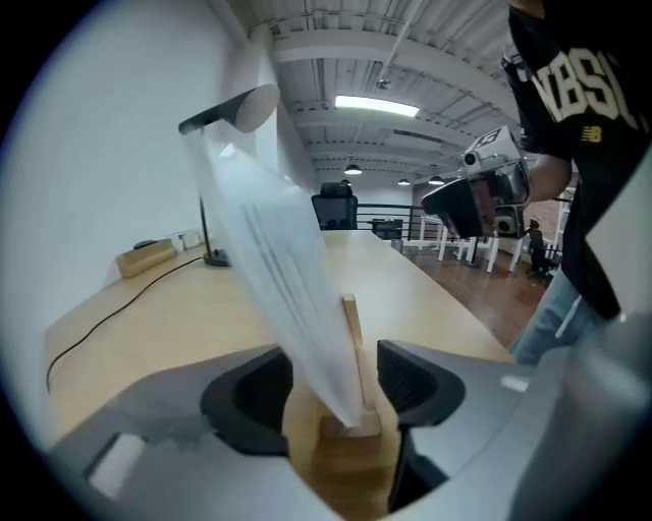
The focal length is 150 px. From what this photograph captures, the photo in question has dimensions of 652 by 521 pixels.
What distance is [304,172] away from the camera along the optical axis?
11.222 ft

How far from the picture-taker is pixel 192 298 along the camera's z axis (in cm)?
22.3

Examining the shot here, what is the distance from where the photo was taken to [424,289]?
0.246 meters

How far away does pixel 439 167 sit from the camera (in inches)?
147.83

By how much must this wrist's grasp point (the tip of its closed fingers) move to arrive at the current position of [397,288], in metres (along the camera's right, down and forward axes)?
(0.110, -0.011, 0.144)

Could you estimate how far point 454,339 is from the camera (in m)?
0.140

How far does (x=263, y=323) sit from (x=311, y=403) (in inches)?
4.64

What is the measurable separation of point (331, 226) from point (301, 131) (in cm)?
307.0

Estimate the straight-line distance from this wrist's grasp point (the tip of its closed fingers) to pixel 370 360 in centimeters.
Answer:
5.6

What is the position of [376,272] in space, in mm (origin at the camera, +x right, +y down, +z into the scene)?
(99, 18, 321)

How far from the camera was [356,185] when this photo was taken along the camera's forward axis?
14.580 feet

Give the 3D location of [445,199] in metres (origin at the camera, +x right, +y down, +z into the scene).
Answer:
(0.145, -0.081, 0.159)

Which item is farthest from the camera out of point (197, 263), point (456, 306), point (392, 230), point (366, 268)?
point (392, 230)

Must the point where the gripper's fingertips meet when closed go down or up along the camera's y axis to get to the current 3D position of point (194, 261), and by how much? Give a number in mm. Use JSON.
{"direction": "up", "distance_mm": 63}

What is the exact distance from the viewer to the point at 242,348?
143 millimetres

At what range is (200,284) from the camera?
0.275m

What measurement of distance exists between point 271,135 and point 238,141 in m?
0.401

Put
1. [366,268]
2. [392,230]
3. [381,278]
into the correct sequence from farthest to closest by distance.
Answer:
[392,230]
[366,268]
[381,278]

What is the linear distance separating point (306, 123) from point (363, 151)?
193.8cm

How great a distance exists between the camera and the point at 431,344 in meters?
0.141

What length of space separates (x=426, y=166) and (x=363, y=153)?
82.52 inches

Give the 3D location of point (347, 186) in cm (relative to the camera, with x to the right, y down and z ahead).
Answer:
(18.9, -81.4, 151.8)

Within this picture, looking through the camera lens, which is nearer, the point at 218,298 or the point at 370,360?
the point at 370,360

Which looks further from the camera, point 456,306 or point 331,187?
point 331,187

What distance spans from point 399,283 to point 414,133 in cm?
400.2

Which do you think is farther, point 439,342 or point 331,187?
point 331,187

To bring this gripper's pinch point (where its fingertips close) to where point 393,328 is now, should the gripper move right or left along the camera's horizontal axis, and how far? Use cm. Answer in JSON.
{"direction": "right", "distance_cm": 6.9}
